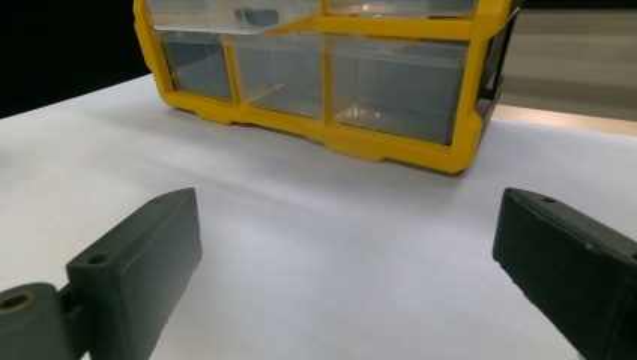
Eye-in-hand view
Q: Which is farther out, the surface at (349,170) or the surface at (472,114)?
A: the surface at (349,170)
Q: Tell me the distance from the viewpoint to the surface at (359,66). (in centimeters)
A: 27.6 cm
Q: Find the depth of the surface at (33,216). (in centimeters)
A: 25.6 cm
